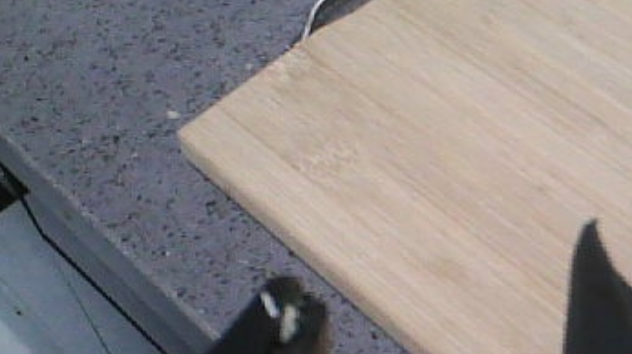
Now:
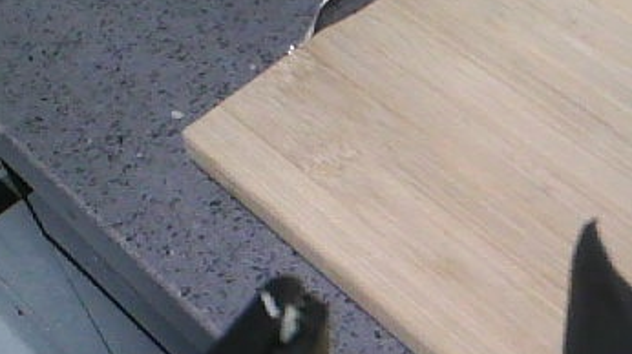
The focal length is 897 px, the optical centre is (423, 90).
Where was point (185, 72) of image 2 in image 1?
[181, 71]
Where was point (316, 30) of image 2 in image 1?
[313, 29]
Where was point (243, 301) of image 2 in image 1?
[240, 302]
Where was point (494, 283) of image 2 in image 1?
[490, 284]
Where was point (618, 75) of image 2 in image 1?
[615, 75]
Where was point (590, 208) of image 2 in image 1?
[588, 209]
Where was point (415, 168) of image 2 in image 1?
[412, 168]
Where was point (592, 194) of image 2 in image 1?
[589, 194]
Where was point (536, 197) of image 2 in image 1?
[533, 197]
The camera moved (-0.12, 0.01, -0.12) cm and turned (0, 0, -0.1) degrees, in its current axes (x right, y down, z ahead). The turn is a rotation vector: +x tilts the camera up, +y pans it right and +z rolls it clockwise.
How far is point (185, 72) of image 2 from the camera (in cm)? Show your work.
In image 1: (181, 71)
Lens distortion: small
Corrected for the turn = (181, 71) rotated by (0, 0, 0.1) degrees = (181, 71)
Parallax in x = 181 - 185 = -4 px, too small to triangulate
Estimated depth ≈ 40.3 cm
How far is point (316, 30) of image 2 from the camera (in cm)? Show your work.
In image 1: (313, 29)
Lens distortion: small
Corrected for the turn = (313, 29) rotated by (0, 0, 0.1) degrees = (313, 29)
Parallax in x = 313 - 316 = -3 px, too small to triangulate
Estimated depth ≈ 41.9 cm
